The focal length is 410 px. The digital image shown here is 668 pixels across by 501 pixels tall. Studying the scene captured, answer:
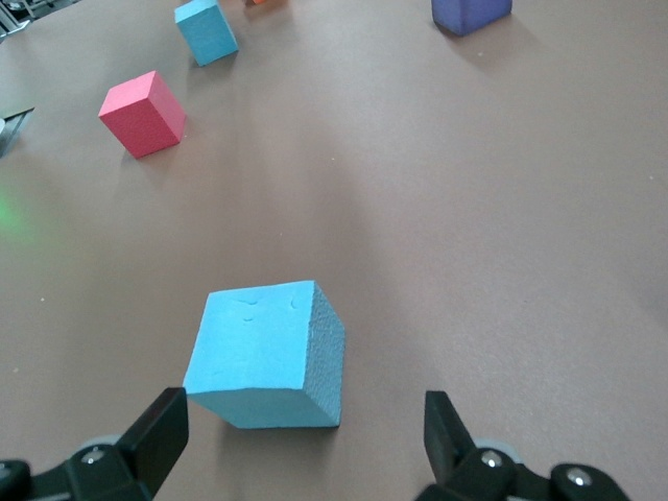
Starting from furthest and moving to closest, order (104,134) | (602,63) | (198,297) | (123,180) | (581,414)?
(104,134), (123,180), (602,63), (198,297), (581,414)

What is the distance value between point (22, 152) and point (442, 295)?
609 mm

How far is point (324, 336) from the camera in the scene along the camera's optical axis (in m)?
0.212

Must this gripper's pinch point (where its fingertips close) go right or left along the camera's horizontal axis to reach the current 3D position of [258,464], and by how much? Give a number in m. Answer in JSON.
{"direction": "left", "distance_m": 0.032}

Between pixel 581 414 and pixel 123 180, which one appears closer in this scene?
pixel 581 414

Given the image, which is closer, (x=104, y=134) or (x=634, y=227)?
(x=634, y=227)

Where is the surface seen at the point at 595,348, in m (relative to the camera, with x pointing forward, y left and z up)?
(0.205, -0.133, -0.049)

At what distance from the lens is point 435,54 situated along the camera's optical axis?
0.404 m

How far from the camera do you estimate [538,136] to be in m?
0.302

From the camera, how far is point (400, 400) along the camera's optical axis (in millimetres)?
218

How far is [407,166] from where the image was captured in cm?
32.2

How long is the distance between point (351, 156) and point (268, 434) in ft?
0.749

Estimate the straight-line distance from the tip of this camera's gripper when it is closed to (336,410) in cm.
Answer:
5.9

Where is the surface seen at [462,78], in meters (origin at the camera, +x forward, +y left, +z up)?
(0.369, -0.116, 0.159)

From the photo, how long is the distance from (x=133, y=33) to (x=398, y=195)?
0.684 metres

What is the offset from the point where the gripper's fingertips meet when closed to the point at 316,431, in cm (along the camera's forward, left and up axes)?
(5.7, 0.0, -3.9)

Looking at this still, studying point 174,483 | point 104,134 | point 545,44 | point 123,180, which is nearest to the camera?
point 174,483

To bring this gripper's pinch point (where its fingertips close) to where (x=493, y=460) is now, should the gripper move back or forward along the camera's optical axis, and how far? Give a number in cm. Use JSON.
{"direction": "back", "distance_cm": 6.2}

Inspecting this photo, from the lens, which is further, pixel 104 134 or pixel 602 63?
pixel 104 134

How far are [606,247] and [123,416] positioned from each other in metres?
0.318

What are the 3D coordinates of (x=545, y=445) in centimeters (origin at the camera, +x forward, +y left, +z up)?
(18.7, -9.8, -9.0)

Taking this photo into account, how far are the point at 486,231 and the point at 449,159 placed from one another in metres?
0.076

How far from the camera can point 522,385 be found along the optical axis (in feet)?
0.673

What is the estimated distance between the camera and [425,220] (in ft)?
0.934

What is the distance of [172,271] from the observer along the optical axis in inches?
12.91

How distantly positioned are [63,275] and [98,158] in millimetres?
180

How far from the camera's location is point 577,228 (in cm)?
24.8
